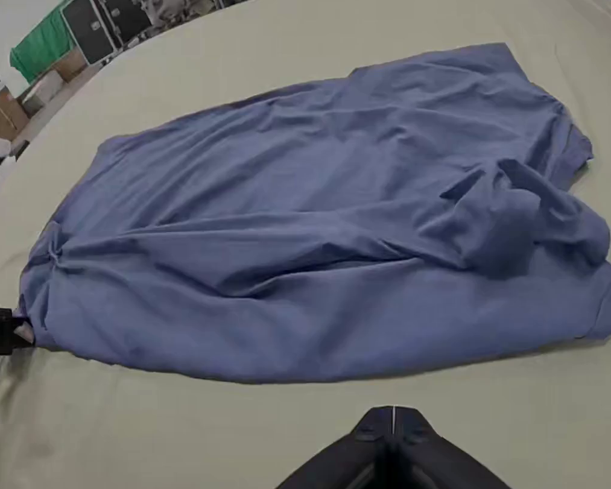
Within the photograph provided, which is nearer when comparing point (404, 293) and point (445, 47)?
point (404, 293)

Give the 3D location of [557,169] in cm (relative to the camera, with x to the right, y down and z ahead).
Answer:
(20.4, -6.8, 22.8)

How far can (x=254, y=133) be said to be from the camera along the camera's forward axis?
0.391m

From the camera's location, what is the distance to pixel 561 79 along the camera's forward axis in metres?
0.310

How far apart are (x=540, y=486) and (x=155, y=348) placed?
274mm

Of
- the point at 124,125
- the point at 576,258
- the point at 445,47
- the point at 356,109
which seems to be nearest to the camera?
the point at 576,258

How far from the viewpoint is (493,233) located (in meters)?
0.192

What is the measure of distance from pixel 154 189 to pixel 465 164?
34.4 cm

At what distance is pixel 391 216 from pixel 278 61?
0.421 m

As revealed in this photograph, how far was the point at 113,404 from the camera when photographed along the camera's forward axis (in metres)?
0.240

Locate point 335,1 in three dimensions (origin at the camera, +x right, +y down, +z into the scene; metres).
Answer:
(0.039, -0.625, 0.752)

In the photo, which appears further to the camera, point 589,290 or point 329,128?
point 329,128

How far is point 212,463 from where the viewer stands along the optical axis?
187mm

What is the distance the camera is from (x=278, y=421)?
0.191 meters

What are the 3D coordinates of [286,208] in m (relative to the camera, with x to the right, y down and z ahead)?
(-0.017, -0.031, 0.295)

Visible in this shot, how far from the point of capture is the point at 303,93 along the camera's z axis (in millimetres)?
407

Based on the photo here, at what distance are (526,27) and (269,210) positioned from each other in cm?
53.4

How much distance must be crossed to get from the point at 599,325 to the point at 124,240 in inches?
16.66

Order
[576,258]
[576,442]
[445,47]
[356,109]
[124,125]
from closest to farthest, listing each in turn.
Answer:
[576,442] < [576,258] < [356,109] < [445,47] < [124,125]

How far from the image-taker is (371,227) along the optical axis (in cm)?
25.2

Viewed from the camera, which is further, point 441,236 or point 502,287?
point 441,236

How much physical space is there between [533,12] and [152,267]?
2.470 feet

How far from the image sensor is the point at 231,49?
2.258ft
